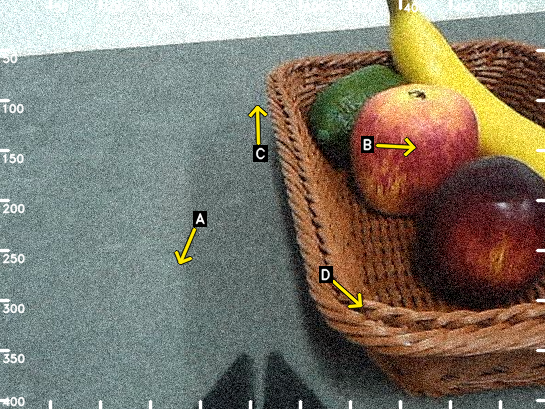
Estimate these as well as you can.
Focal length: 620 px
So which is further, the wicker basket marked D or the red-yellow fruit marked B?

The red-yellow fruit.

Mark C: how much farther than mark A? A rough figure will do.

7 inches.

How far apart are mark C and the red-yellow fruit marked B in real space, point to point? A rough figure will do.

9 inches.

